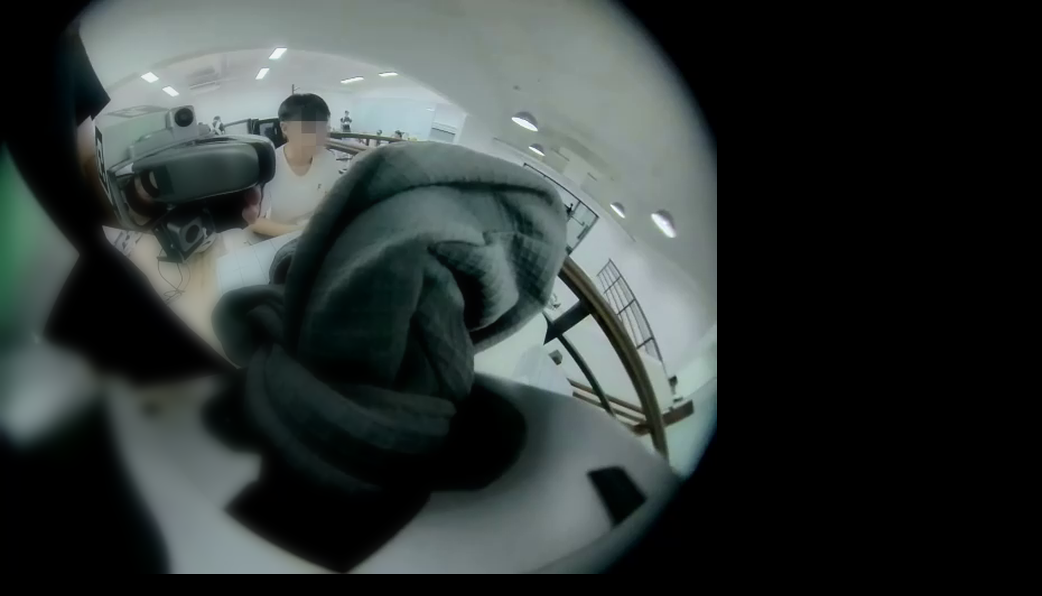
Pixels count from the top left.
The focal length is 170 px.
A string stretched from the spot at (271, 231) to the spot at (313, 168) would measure 36.2 cm.
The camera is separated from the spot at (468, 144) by 368.2 cm.
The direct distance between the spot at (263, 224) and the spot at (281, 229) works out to 9.3 cm.
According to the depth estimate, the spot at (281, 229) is 72.2 cm from the camera.
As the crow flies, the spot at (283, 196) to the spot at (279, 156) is 18.7 cm.
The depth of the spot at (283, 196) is 71.5 cm.
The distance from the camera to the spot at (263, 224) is 70.7 cm.
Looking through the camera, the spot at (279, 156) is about 58.4 cm away.
